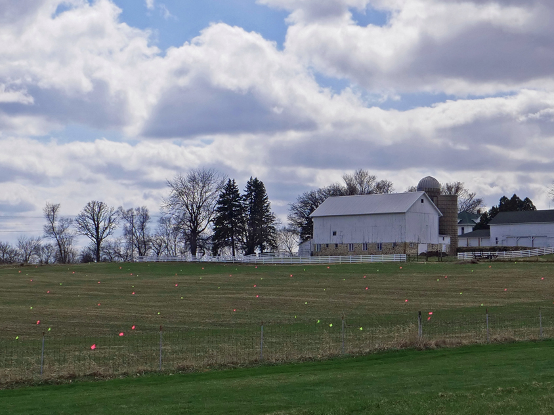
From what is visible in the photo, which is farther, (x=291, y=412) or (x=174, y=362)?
(x=174, y=362)

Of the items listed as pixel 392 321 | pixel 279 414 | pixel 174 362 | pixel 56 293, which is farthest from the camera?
pixel 56 293

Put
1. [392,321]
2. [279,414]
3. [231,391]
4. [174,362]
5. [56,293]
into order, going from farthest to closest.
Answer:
[56,293] > [392,321] > [174,362] > [231,391] > [279,414]

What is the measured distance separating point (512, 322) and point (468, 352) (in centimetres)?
1031

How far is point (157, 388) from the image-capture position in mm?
18708

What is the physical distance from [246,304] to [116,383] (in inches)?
1050

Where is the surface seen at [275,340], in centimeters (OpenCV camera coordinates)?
(-5, 448, 2903)

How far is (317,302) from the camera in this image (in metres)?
46.8

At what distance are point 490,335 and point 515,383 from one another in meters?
11.0

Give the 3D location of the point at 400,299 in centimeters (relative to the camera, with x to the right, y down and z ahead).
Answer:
(690, 511, 4792)

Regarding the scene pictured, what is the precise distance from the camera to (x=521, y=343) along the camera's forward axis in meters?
26.5

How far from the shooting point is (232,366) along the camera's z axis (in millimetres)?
22598

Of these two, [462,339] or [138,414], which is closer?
[138,414]

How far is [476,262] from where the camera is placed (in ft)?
249

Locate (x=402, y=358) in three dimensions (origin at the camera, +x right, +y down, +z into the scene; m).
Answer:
(3.43, 4.13, 23.48)

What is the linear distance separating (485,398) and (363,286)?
4215cm

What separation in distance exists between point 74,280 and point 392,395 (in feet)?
182

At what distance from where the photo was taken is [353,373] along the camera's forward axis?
20.4 m

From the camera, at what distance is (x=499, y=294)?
49.7 meters

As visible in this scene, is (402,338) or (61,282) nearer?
(402,338)

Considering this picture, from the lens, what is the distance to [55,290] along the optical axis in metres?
58.9

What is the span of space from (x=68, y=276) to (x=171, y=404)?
200 feet

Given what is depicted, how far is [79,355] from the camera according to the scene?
86.9 ft
